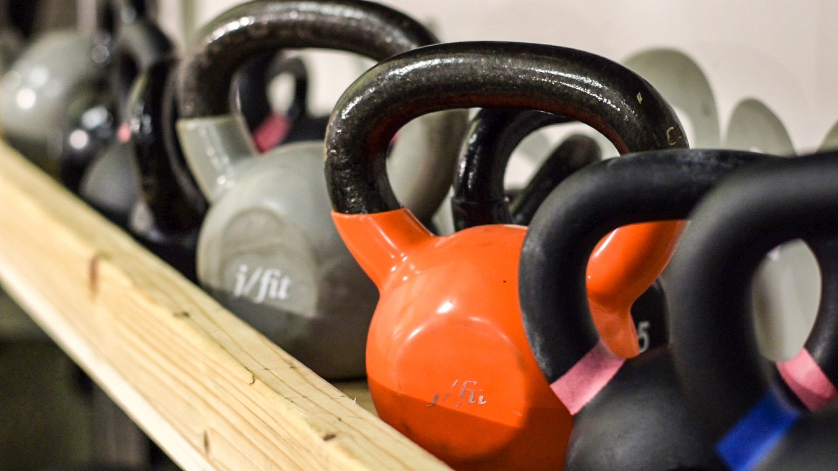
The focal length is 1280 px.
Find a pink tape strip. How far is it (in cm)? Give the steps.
Position in the image: (586, 377)
Edge pixels: (561, 402), (612, 353)
Span in the image = sqrt((612 - 561)**2 + (402 - 353)**2) = 71 px
True span ~ 3.3 cm
Distance from the camera = focal length * true span / span in the image = 1280 * 3.3 / 71 = 59.5 cm
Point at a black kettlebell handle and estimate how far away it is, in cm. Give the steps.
Position in the image: (484, 89)
Edge pixels: (328, 129), (648, 84)
Span in the image = sqrt((648 - 328)**2 + (129 - 84)**2) = 323 px
True span ~ 16.5 cm
Distance from the camera = focal length * true span / span in the image = 1280 * 16.5 / 323 = 65.4 cm
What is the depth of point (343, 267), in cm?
82.9
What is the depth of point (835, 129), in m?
0.78
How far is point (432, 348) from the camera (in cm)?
65.6
